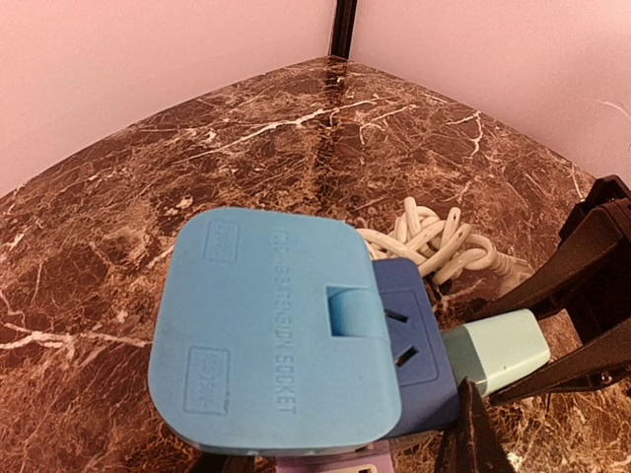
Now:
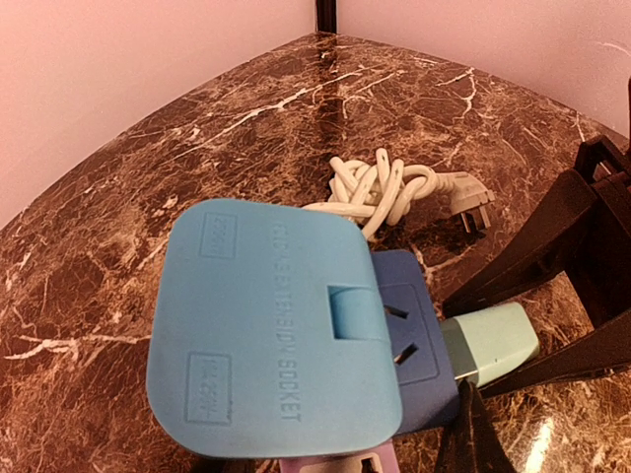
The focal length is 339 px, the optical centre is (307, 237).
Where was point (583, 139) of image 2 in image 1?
[578, 189]
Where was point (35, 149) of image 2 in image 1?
[40, 125]
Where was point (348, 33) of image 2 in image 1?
[362, 61]
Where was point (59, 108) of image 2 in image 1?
[72, 87]
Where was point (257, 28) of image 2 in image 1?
[276, 42]
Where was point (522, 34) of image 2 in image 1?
[528, 85]
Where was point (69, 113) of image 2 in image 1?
[81, 95]
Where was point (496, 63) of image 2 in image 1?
[500, 109]
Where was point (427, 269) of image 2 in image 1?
[442, 297]
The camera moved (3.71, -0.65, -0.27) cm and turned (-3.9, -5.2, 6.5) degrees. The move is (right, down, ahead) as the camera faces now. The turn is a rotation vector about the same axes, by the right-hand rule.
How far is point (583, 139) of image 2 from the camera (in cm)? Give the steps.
Match in image 1: (578, 189)
Lens distortion: too large to triangulate
Depth ≈ 31.1 cm
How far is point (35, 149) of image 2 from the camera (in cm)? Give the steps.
Match in image 1: (40, 125)
Lens distortion: too large to triangulate
Depth ≈ 29.6 cm
